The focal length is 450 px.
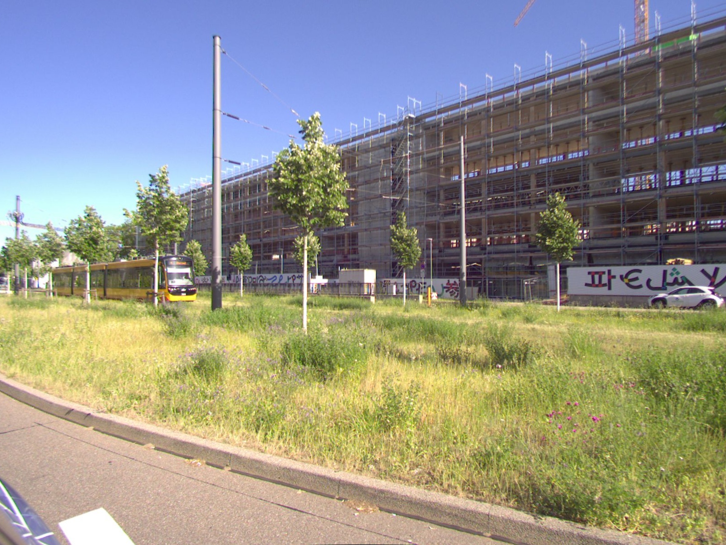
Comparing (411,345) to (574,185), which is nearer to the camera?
(411,345)

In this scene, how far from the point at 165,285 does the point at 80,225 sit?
684 cm

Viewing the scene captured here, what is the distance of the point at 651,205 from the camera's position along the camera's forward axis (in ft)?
130

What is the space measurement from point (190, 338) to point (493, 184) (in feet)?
147

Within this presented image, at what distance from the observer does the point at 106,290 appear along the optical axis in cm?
3872

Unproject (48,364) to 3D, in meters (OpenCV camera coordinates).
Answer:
(-4.80, 1.37, 6.95)

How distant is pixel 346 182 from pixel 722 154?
40013 mm

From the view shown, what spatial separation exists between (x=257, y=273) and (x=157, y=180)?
6091cm

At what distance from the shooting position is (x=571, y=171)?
1681 inches

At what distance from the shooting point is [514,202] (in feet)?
150

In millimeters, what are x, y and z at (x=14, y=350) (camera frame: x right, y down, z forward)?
(-6336, 1383, 8291)

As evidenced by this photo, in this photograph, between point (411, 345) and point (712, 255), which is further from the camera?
point (712, 255)

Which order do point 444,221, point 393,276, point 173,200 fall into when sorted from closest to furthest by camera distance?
1. point 173,200
2. point 444,221
3. point 393,276

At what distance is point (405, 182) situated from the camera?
5283 centimetres

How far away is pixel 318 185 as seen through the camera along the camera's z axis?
1140cm

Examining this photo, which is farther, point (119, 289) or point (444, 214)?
point (444, 214)

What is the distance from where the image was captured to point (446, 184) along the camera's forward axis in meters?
49.0

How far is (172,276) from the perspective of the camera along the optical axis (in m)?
32.5

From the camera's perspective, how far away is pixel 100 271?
131 feet

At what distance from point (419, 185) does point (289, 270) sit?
26946 mm

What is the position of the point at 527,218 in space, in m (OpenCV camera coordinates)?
(17.25, -5.47, 47.20)

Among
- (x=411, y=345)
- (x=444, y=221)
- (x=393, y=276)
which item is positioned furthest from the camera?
(x=393, y=276)

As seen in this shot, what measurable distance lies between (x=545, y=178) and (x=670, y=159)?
10469mm
